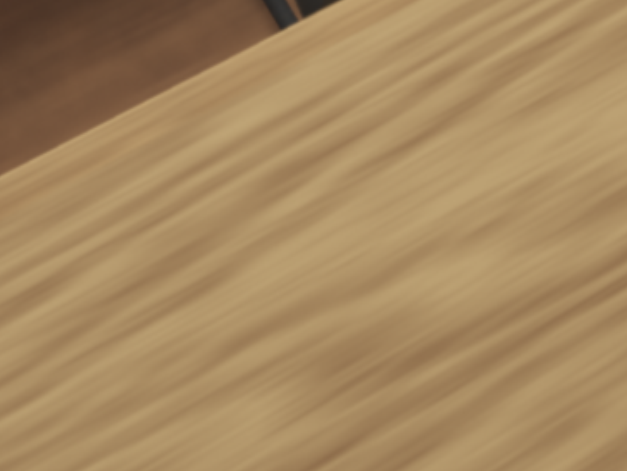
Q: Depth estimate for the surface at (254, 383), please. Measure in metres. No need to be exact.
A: 0.23m
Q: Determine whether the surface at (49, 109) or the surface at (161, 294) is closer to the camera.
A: The surface at (161, 294)
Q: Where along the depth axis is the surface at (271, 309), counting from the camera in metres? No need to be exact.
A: 0.24m
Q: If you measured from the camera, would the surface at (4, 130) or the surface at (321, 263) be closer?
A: The surface at (321, 263)
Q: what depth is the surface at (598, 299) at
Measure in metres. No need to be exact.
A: 0.24m
